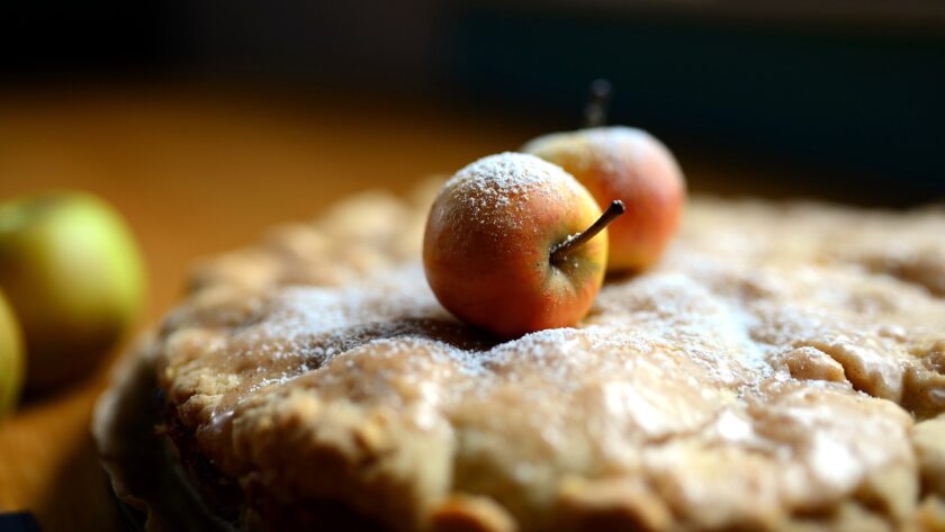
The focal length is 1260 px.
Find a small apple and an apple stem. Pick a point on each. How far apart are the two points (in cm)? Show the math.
Small apple: at (515, 245), depth ≈ 28.2 cm
Apple stem: at (587, 232), depth ≈ 28.3 cm
Difference in the image plane ≈ 1.7 cm
Depth difference = 28.3 - 28.2 = 0.1 cm
Distance = √(difference in the image plane² + depth difference²) = √(1.7² + 0.1²) = 1.7 cm
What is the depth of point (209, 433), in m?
0.274
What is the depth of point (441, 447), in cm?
25.1
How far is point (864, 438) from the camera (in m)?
0.256
